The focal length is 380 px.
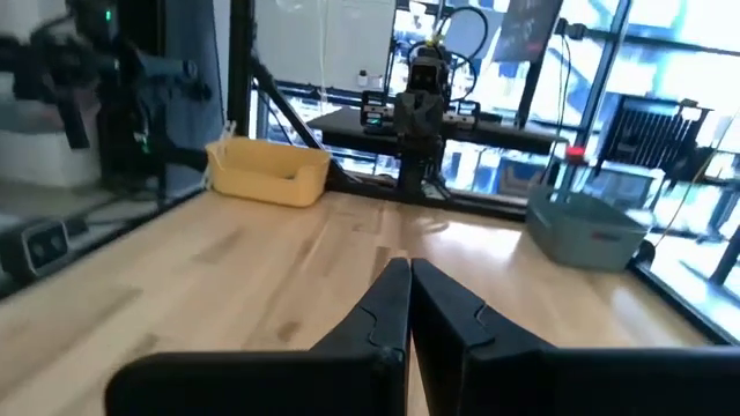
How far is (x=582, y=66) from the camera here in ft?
11.04

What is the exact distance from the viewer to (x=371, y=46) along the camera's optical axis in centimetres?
308.9

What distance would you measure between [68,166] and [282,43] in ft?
6.04

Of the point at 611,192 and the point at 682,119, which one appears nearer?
the point at 682,119

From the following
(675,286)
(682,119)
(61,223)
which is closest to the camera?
(61,223)

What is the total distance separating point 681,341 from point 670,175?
2151 millimetres

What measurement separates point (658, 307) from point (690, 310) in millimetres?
34

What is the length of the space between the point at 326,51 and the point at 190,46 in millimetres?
1099

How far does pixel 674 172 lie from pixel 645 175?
146mm

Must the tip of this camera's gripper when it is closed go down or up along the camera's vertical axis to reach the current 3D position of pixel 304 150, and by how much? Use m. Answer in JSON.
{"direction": "up", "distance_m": 0.131}

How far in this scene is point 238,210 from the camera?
0.60 metres

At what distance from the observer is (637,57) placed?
3.25 metres

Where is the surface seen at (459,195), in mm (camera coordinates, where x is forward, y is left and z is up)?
(815, -178, 28)

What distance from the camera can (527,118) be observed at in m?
1.46

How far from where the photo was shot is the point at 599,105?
134.08 inches

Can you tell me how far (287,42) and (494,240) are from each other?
3.10m

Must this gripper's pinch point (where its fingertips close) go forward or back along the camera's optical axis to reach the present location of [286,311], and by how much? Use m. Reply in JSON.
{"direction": "forward", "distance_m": 0.273}

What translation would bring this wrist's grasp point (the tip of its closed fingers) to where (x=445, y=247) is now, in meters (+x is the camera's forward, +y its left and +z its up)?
(0.476, -0.096, -0.042)

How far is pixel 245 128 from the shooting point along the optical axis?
0.74 m

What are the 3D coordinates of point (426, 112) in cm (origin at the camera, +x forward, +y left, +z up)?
(54.9, -7.1, 14.0)

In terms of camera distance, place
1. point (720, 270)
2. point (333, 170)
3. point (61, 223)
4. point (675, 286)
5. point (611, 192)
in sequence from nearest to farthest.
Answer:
1. point (61, 223)
2. point (675, 286)
3. point (333, 170)
4. point (720, 270)
5. point (611, 192)

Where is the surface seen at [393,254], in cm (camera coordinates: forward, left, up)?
(53.7, -2.3, -6.5)

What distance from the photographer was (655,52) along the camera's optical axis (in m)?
3.22

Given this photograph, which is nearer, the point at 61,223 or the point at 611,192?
the point at 61,223

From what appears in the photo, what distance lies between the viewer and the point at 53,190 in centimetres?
250.3

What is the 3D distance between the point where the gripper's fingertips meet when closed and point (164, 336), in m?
0.30

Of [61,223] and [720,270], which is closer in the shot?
[61,223]
